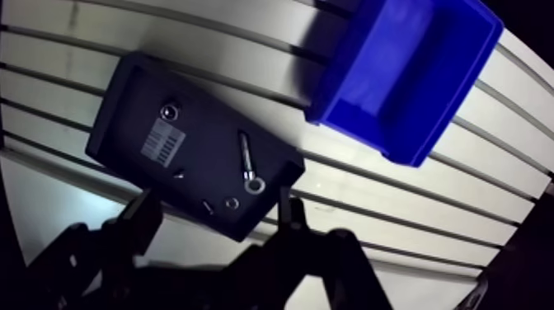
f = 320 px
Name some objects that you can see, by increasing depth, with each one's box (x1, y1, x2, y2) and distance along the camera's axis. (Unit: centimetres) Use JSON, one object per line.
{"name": "blue plastic bin", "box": [306, 0, 503, 167], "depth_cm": 28.6}
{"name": "small metal screw", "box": [160, 102, 179, 121], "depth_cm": 30.1}
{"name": "black plastic tray", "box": [86, 52, 304, 241], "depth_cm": 34.6}
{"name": "small metal screw", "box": [224, 197, 240, 210], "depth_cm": 36.2}

